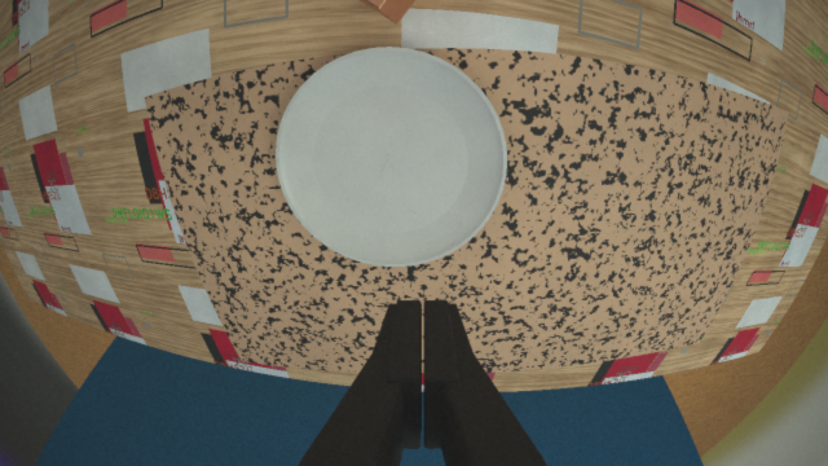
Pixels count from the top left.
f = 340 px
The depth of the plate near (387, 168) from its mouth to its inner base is 0.8 cm.
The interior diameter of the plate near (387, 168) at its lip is 14.5 cm.
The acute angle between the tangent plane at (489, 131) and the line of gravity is 67 degrees.
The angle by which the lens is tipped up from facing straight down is 30 degrees.
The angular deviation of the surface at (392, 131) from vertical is 90 degrees.
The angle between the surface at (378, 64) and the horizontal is 20 degrees.
